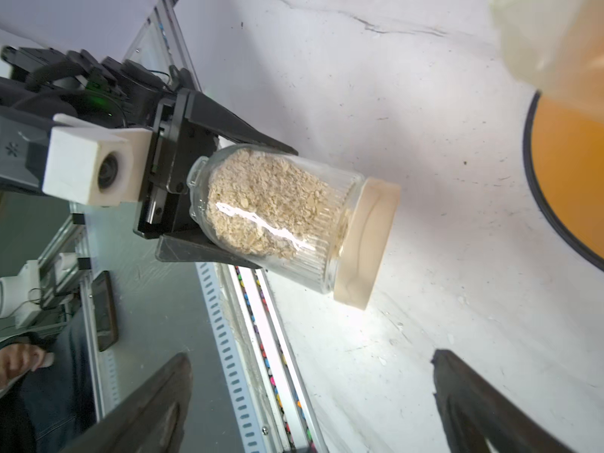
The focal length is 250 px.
1. From where this photo was taken, how far away is the flat beige lid located at column 367, row 242?
0.129 meters
2. distance from the flat beige lid located at column 367, row 242 to the spot at column 168, row 148?
0.158 meters
3. Out of the spot at column 168, row 148 and the spot at column 439, row 317, which one is the farther away?
the spot at column 439, row 317
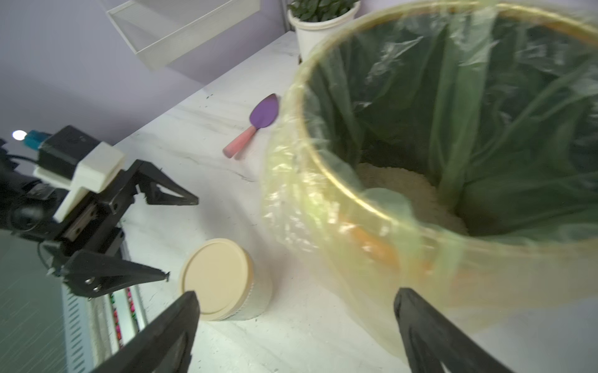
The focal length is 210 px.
4. From where this photo was taken, how far away is the jar located at column 223, row 277?
0.233 meters
5. distance from the spot at column 72, row 20 to the jar located at column 223, row 277?
0.640 meters
6. Out of the spot at column 135, row 98 and the spot at column 476, row 58, which one is the farther away?
the spot at column 135, row 98
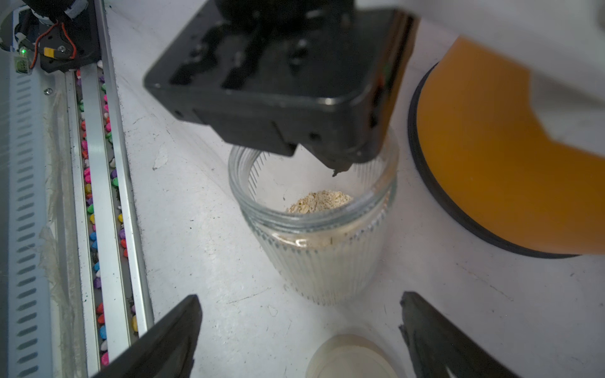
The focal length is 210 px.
7. From where this photo was taken, how far away is the spot at column 57, row 183?
0.243 meters
8. distance from the spot at column 282, row 312 to the spot at column 434, row 248?
0.159 meters
9. Out of the spot at column 282, row 312 and the spot at column 176, row 54, which one is the farther away?
the spot at column 282, row 312
